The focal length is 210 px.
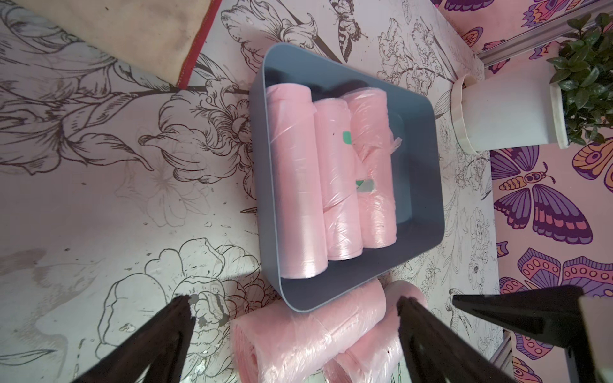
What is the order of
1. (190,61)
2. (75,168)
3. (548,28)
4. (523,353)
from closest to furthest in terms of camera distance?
(75,168) → (190,61) → (548,28) → (523,353)

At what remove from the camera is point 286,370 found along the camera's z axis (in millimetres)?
134

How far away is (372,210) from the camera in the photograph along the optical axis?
0.646 ft

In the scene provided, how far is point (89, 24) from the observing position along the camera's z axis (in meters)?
0.119

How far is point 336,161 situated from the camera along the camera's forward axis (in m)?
0.174

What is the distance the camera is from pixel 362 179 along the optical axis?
0.195 m

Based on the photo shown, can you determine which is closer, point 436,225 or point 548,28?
point 436,225

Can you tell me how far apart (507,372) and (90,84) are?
0.925m

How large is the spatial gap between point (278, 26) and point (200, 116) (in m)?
0.118

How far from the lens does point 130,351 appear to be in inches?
2.52

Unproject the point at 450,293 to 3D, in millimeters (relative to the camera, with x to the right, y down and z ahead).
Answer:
(276, 179, 387)

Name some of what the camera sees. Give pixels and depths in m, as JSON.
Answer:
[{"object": "storage box", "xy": [420, 185], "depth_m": 0.317}]

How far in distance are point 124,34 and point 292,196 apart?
13.7cm

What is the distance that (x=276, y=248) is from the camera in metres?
0.143

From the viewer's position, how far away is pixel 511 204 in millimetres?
589

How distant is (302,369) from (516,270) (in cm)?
74.3

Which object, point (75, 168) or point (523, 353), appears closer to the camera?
point (75, 168)

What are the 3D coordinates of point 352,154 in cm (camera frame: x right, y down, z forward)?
(4.8, -2.7, 18.7)
